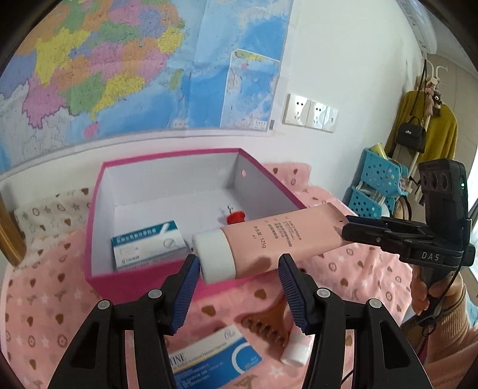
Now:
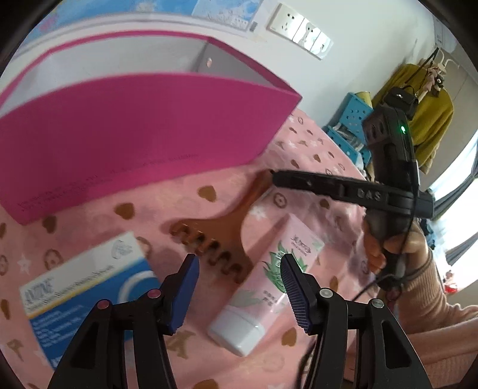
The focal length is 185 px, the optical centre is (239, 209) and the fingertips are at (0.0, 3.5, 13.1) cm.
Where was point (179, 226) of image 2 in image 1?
[246, 319]
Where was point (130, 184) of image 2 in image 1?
[210, 294]
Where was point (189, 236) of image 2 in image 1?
[252, 324]
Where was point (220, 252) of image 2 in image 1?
[272, 331]
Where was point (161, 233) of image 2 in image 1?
[235, 323]
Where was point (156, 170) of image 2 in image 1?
[224, 282]
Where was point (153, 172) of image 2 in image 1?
[223, 283]
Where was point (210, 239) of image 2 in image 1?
[265, 324]
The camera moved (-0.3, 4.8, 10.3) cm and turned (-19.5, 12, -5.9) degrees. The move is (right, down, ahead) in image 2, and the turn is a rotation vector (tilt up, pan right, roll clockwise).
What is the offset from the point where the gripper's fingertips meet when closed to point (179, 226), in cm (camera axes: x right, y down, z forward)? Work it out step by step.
Match in image 1: (246, 319)
Lens distortion: too large to triangulate
Estimated depth ≈ 13.8 cm
Right of the camera ≈ -4.6 cm
Down from the camera ≈ 1.4 cm
From the fingertips = (right, down, depth) − fingertips = (-4.6, 1.4, 13.8) − (0.0, 3.5, 13.1) = (-4.6, -2.1, 0.7) cm
Between the fingers? maybe
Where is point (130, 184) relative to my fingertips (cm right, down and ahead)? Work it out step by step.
Match in image 1: (210, 294)
Lens distortion: too large to triangulate
Estimated depth ≈ 13.9 cm
Right of the camera ≈ -9.5 cm
Down from the camera ≈ -2.1 cm
From the fingertips = (right, down, depth) − fingertips = (-9.5, -2.1, 13.9) − (0.0, 3.5, 13.1) = (-9.5, -5.6, 0.8) cm
Between the fingers? no
